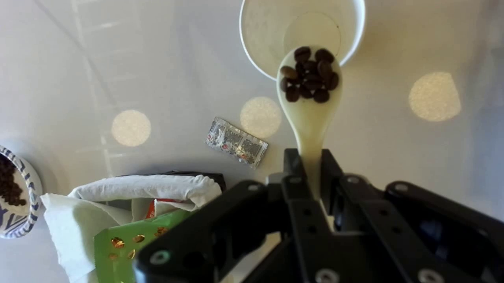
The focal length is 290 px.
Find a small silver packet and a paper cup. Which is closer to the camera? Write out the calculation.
Small silver packet: pixel (236, 141), depth ≈ 35.2 cm
Paper cup: pixel (260, 43), depth ≈ 23.7 cm
Depths: 23.7 < 35.2
Closer to the camera: paper cup
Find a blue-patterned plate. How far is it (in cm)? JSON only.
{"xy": [33, 185], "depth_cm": 41.3}
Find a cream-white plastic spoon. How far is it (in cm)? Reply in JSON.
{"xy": [310, 125], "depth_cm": 15.6}
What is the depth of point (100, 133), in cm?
40.6
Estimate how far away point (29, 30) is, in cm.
40.4
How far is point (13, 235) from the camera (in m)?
0.44
